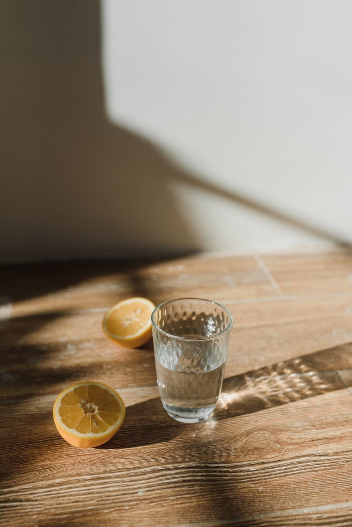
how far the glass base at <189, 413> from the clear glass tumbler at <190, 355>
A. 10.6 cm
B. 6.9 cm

B. 6.9 cm

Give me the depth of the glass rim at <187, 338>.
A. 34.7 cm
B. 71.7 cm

B. 71.7 cm

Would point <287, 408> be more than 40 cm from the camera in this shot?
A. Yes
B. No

A. Yes

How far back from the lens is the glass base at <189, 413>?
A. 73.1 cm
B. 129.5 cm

A. 73.1 cm

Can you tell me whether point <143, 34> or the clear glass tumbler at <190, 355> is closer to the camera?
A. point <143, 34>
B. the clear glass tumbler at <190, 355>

B. the clear glass tumbler at <190, 355>

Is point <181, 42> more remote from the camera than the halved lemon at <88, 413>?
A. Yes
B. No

A. Yes

